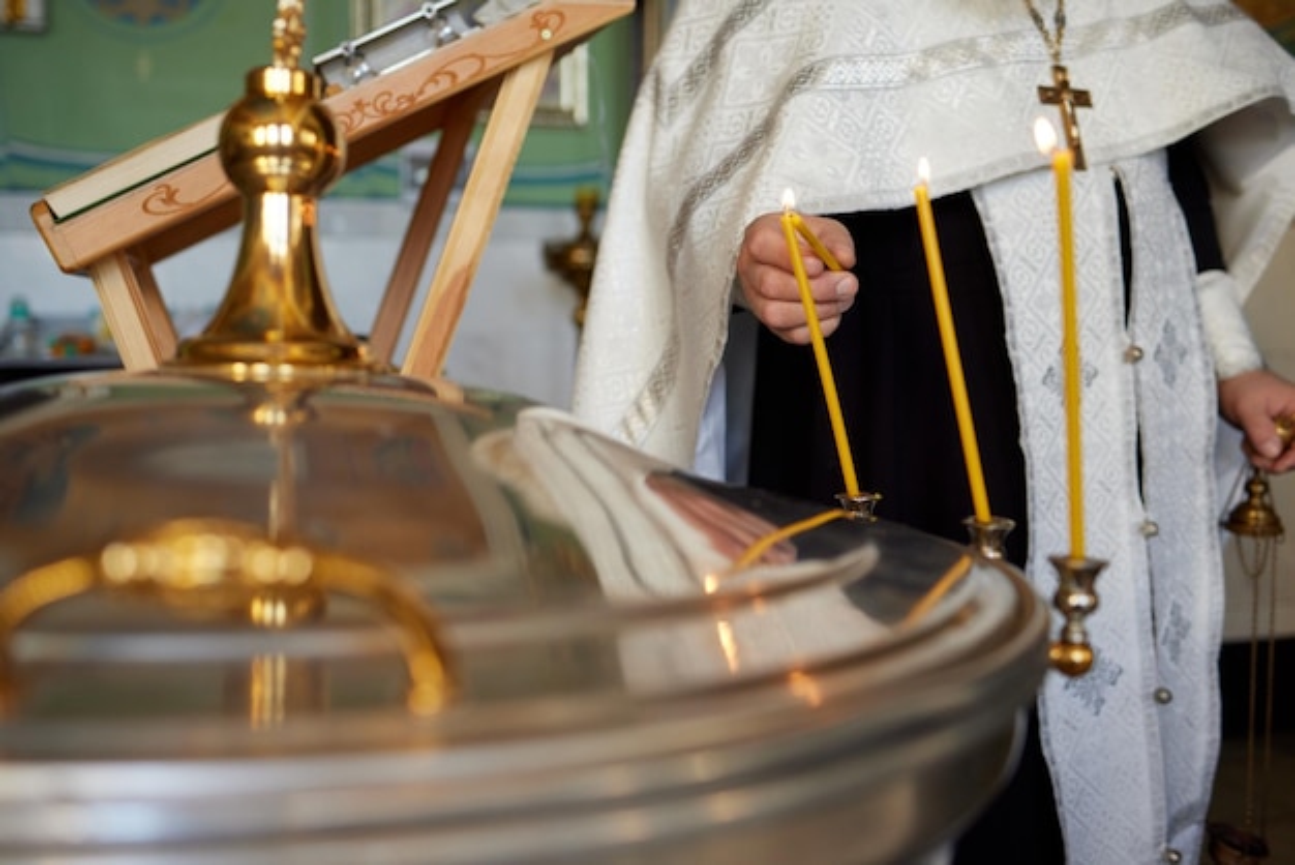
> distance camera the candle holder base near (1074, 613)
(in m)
About 0.879 m.
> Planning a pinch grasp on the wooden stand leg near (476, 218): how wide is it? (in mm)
About 25 mm.
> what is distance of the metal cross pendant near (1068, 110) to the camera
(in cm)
About 144.1 cm.
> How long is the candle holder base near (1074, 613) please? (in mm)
About 54 mm.
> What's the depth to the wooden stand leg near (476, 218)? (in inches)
About 54.6 in.
